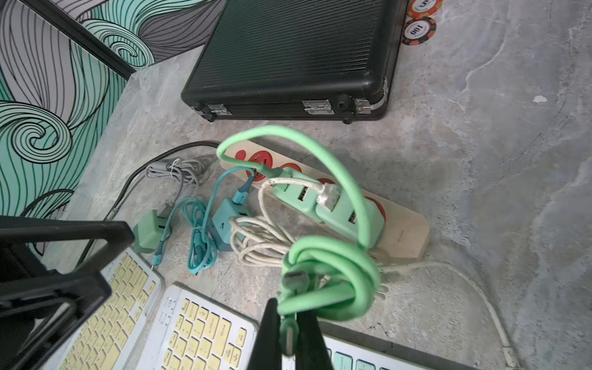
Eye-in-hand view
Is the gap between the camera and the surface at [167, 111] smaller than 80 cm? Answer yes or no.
yes

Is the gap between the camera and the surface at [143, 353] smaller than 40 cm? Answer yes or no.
yes

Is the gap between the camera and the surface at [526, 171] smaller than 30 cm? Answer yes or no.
yes

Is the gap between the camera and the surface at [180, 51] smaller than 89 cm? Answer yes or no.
yes

